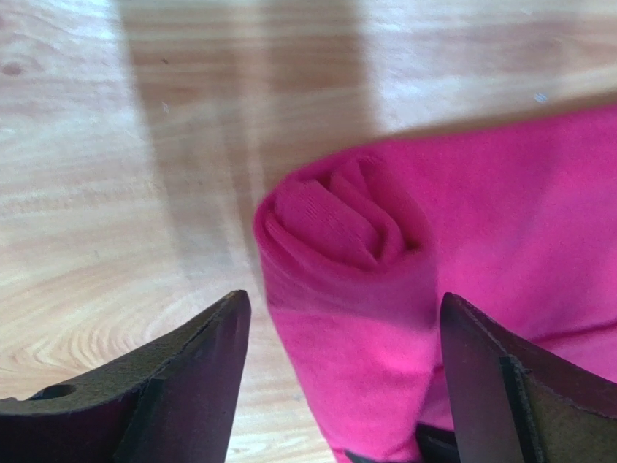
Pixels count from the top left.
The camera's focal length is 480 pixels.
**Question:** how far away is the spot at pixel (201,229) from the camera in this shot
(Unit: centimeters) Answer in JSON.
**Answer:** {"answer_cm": 15.5}

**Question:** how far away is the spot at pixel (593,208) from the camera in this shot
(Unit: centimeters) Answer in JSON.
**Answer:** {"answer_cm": 16.3}

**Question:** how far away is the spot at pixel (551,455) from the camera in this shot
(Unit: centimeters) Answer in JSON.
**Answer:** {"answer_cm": 6.6}

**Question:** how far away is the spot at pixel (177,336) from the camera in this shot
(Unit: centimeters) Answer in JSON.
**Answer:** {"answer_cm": 10.6}

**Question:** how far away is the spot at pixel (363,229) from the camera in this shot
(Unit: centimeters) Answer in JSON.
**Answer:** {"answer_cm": 13.7}

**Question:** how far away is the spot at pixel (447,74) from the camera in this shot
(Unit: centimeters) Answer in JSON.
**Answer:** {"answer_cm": 13.4}

